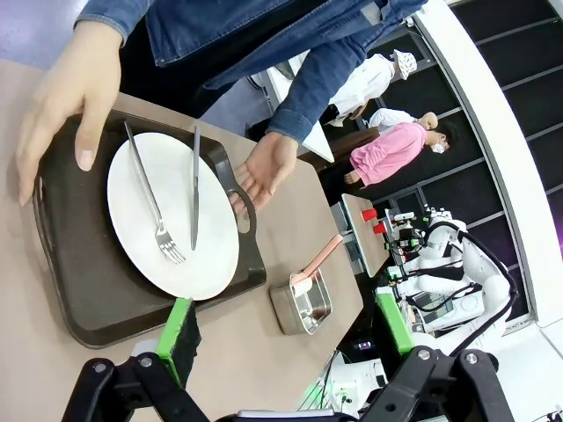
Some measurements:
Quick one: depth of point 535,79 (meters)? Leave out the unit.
3.29
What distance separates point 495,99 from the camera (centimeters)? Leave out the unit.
361
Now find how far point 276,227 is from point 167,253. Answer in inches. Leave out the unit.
15
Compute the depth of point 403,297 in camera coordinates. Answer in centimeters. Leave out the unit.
204
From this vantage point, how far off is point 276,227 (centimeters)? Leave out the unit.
75
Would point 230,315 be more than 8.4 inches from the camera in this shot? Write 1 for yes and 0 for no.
1
